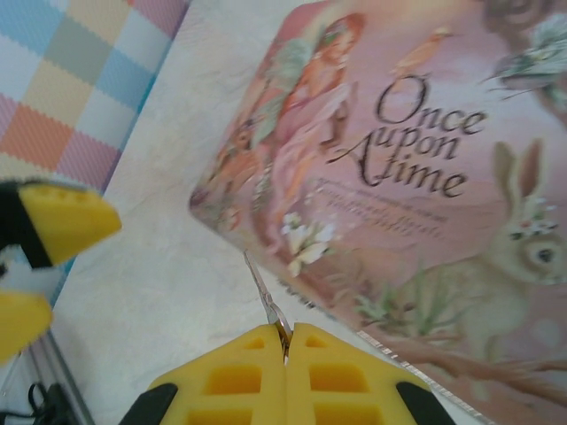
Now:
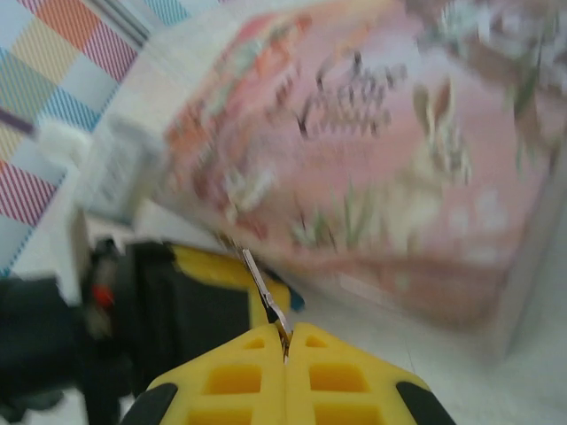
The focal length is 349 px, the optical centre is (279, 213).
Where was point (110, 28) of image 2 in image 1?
out of view
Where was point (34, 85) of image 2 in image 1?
[90, 47]
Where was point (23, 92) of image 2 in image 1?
[81, 56]
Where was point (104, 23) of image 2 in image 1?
out of view
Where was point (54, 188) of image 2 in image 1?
[117, 151]
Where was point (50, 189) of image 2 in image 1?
[114, 153]
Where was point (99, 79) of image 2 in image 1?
[151, 35]
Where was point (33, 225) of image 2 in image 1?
[101, 188]
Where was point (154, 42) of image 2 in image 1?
out of view
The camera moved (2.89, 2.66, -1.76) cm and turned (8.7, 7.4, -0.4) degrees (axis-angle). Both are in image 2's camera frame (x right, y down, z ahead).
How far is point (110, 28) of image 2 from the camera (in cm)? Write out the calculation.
In image 1: out of view, so can't triangulate
Depth ≈ 74.3 cm
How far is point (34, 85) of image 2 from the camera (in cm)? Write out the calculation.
In image 1: (90, 47)
Lens distortion: small
Without the rotation = (90, 47) rotated by (-8.7, -7.4, 0.4) degrees = (42, 96)
Parallax in y = 96 - 85 = 11 px
Pixels from centre = 96 - 213 = -117 px
Depth = (focal length · move down - pixels from centre · move ahead) / parallax = (349 · 2.66 - (-117) · (-1.76)) / 11 = (928.34 - 205.92) / 11 = 722.42 / 11 = 65.7 cm
